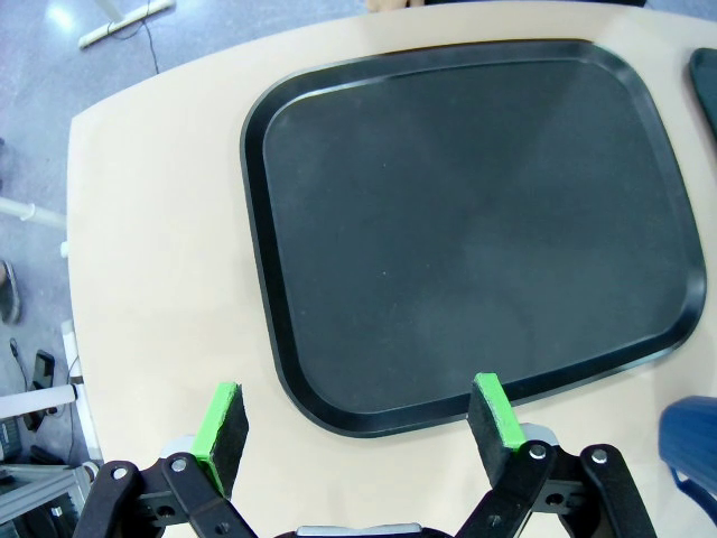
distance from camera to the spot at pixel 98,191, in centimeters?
Close to 30.1 centimeters.
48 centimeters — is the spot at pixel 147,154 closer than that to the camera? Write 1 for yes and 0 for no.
1
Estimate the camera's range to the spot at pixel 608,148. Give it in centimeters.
27.1 centimeters or so.
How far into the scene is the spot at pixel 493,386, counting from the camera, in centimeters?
It's about 12.4 centimeters away.
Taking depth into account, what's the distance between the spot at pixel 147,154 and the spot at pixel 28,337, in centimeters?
It comes to 151.4 centimeters.
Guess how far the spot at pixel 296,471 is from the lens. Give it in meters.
It's roughly 0.269 meters from the lens.
